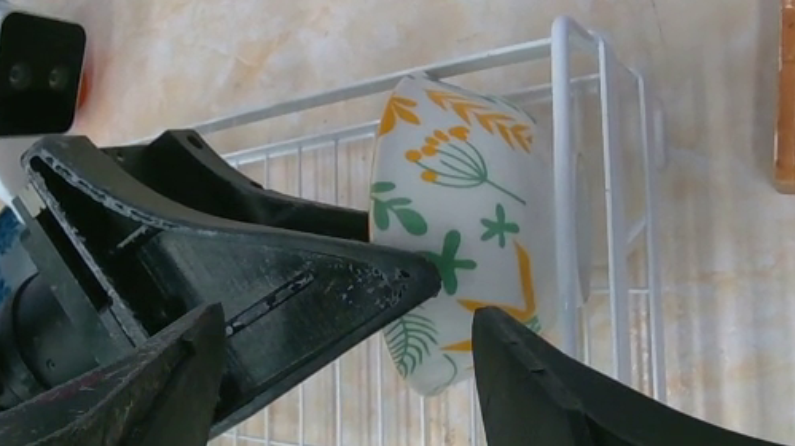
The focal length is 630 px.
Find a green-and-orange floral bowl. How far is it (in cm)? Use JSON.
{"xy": [462, 168], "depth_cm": 17.7}
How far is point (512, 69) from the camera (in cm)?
33.1
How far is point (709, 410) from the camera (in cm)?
26.9
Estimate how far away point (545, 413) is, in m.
0.092
